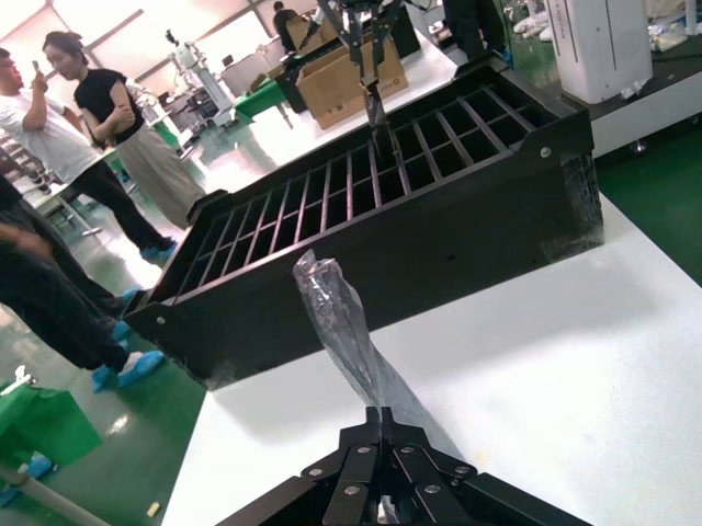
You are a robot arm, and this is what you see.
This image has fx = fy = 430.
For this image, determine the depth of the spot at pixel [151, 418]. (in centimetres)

191

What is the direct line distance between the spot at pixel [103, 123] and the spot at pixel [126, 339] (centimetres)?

131

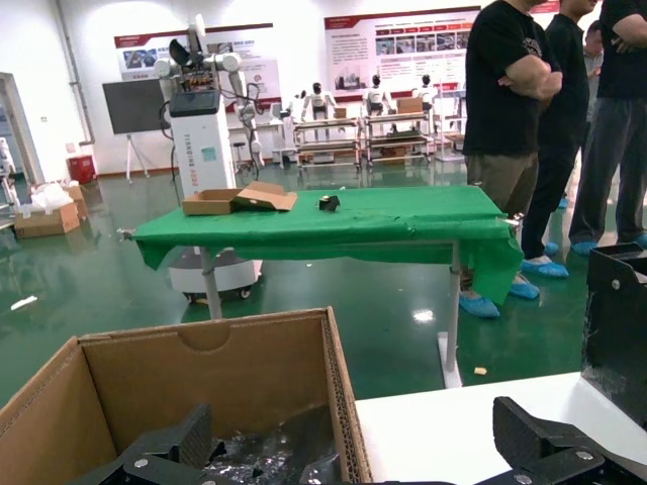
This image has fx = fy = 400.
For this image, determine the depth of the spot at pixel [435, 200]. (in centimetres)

138

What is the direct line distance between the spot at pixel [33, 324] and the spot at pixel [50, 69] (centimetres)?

479

